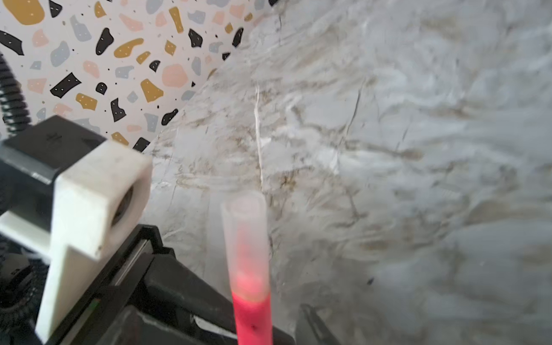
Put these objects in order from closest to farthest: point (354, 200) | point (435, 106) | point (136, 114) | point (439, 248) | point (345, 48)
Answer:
1. point (439, 248)
2. point (354, 200)
3. point (435, 106)
4. point (345, 48)
5. point (136, 114)

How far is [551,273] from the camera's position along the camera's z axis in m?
0.236

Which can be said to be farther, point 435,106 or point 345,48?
point 345,48

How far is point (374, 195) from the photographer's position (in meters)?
0.311

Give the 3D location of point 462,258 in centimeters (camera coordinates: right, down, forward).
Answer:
(13.8, 6.1, 25.7)

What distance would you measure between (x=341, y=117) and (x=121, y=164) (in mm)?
325

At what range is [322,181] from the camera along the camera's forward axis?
13.54 inches

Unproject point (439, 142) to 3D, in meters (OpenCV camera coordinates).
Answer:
(0.154, -0.028, 0.317)

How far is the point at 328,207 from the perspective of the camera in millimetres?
323

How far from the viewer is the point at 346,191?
325 millimetres

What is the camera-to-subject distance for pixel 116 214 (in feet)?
0.313

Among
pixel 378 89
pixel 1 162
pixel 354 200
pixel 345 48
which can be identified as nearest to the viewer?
pixel 1 162

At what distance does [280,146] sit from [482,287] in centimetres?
23.5

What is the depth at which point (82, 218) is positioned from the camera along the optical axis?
86mm

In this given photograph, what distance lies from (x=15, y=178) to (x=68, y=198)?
0.072 feet

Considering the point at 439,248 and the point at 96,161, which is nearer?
the point at 96,161

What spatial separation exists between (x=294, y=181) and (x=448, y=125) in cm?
16.0

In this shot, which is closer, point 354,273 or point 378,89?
point 354,273

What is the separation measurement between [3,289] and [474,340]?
28.6 centimetres

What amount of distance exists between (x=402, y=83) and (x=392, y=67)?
0.033 meters

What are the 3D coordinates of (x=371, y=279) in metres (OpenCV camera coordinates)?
(0.077, 0.084, 0.271)

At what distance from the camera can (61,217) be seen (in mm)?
86

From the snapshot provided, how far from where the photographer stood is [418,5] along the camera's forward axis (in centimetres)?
44.4
